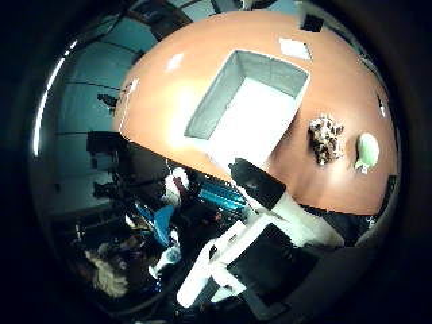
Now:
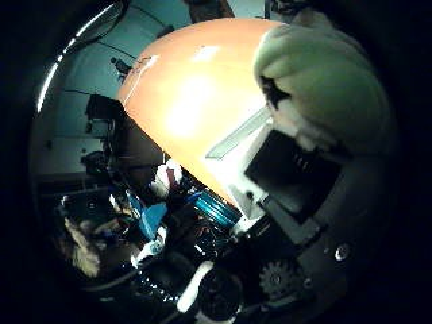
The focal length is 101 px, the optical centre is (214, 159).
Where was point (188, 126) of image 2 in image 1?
[175, 125]
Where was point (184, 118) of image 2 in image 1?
[170, 120]
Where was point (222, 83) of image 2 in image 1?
[193, 79]
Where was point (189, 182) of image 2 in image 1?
[198, 186]
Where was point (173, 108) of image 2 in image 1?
[160, 116]
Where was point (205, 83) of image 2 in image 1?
[180, 85]
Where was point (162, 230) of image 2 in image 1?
[174, 232]
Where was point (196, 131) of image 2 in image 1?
[182, 126]
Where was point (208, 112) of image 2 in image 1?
[188, 107]
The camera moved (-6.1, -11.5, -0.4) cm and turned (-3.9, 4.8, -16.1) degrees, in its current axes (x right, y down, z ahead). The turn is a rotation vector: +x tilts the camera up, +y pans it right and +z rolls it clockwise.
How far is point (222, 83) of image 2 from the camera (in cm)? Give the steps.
Match in image 1: (193, 79)
Lens distortion: too large to triangulate
Estimated depth ≈ 43.4 cm
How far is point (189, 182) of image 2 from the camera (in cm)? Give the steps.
Match in image 1: (198, 186)
Lens distortion: small
With the camera's turn undone = (198, 186) rotated by (3.9, -4.8, 16.1) degrees = (184, 173)
Parallax in y = 173 - 182 = -9 px, too small to triangulate
Estimated depth ≈ 114.4 cm
